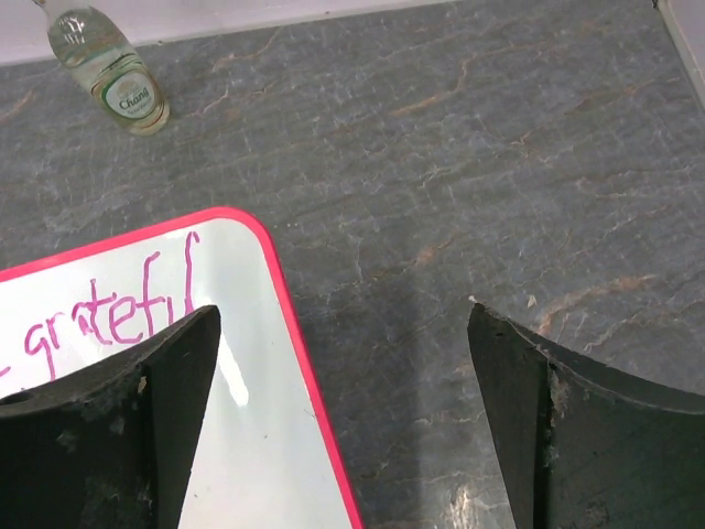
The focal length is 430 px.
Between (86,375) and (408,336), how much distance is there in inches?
11.19

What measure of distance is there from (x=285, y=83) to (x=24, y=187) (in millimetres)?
325

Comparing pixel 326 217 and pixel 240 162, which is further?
pixel 240 162

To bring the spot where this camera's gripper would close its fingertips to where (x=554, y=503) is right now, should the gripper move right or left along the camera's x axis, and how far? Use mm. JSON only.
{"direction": "right", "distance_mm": 44}

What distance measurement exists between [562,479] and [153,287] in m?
0.200

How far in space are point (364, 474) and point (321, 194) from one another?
0.252 meters

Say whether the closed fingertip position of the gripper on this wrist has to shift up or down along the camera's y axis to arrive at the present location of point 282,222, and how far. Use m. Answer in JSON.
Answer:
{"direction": "up", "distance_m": 0.060}

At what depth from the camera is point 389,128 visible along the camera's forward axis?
44.5 centimetres

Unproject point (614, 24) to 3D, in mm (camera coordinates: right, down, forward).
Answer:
(284, -258, 458)

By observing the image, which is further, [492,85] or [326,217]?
[492,85]

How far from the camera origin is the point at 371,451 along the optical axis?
325 millimetres

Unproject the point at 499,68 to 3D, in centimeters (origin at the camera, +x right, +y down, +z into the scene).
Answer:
(15.9, -20.9, 45.5)

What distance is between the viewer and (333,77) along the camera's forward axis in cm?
48.7

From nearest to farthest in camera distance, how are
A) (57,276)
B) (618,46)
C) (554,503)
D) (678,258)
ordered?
(554,503) → (57,276) → (678,258) → (618,46)

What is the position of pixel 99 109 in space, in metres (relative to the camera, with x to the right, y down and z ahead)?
(-0.309, -0.192, 0.525)

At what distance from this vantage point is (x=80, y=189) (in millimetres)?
478

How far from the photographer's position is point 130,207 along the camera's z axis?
0.456 metres

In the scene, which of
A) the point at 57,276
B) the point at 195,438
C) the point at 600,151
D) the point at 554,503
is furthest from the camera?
the point at 600,151

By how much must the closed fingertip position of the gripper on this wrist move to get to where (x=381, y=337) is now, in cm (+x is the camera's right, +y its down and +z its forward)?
(2.8, 4.2, 20.9)

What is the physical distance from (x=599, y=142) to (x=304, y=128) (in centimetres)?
29.3

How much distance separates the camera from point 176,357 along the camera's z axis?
112 mm

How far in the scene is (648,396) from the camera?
0.252 feet

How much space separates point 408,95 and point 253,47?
0.212 metres

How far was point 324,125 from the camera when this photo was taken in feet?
1.509

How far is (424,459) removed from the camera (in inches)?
12.53

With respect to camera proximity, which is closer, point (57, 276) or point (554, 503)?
point (554, 503)

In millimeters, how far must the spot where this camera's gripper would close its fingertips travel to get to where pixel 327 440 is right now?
111
